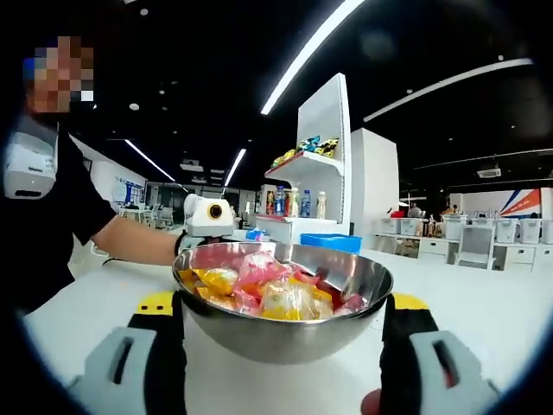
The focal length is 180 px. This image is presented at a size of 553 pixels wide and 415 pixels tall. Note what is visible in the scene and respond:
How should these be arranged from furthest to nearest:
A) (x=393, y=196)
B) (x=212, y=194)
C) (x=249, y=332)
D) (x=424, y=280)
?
(x=212, y=194) > (x=393, y=196) > (x=424, y=280) > (x=249, y=332)

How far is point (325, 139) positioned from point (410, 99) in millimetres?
2053

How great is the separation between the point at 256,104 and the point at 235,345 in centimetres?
346.9

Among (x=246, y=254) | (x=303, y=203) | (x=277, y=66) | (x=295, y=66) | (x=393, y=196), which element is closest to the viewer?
(x=246, y=254)

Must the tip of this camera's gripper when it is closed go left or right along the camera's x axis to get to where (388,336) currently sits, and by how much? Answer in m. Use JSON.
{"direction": "right", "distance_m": 0.040}

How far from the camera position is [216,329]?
73 mm

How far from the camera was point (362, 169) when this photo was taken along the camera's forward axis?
2.682 metres

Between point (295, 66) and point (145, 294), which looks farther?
point (295, 66)

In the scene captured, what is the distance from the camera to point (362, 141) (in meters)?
2.701

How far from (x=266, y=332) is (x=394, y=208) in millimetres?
3439

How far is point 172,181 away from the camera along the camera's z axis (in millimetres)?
5782

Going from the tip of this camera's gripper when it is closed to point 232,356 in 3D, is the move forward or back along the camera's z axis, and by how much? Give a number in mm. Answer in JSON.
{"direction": "forward", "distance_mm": 30}

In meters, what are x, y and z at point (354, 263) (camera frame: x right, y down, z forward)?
(0.081, 0.063, 0.192)

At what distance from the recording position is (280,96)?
2.231 m

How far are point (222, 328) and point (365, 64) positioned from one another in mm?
2741

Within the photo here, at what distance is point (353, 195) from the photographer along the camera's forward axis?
282.2 centimetres

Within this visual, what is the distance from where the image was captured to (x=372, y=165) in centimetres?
272.0

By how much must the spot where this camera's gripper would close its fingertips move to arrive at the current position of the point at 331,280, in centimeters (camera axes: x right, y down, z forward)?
(4.6, 3.3, 7.9)

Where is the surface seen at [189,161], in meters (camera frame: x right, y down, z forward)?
(-3.273, -1.622, 5.549)

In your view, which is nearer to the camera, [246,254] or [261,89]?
[246,254]

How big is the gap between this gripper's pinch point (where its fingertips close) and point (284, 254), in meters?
0.120

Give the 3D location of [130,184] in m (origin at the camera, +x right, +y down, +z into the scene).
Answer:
(-5.867, -0.897, 5.036)

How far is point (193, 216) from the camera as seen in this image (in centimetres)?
27.2

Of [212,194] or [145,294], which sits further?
[212,194]

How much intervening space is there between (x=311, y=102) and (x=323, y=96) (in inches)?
8.76

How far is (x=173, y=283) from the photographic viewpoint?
34.0 cm

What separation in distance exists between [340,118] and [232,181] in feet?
18.641
